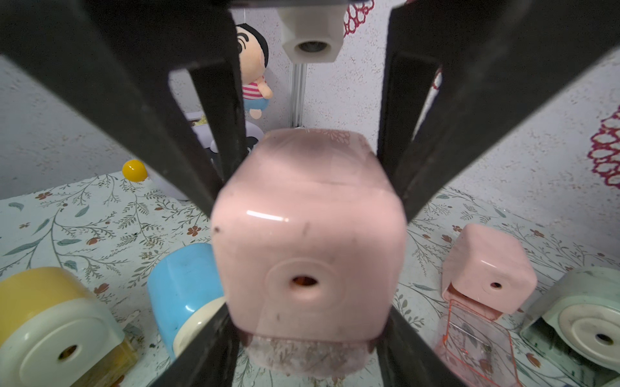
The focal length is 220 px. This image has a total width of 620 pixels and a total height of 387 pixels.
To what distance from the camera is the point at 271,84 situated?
0.660m

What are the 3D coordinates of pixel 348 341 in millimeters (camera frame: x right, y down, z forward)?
(13, 46, 70)

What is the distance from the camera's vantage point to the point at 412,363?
0.226 ft

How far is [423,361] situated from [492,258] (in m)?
0.203

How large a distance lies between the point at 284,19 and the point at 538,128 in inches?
20.63

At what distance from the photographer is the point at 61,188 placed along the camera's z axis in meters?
0.346

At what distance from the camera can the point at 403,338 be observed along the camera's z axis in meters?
0.075

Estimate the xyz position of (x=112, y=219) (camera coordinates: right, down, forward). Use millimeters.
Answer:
(-276, 39, 306)

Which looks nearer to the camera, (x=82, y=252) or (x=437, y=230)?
(x=82, y=252)

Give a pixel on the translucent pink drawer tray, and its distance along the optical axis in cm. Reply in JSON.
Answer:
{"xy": [268, 352], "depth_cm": 7.6}

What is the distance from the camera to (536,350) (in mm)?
219

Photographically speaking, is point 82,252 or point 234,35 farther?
point 82,252

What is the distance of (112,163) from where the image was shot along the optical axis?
448 millimetres

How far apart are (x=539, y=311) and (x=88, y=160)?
70.5 centimetres

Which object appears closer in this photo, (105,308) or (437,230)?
(105,308)

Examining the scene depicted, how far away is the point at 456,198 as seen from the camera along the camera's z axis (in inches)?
17.60

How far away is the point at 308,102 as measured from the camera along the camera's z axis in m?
0.729

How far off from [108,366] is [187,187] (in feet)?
0.624

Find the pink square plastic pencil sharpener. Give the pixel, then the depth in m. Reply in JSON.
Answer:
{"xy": [308, 234], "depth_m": 0.050}

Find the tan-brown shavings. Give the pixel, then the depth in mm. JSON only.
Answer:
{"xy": [312, 359], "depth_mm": 77}
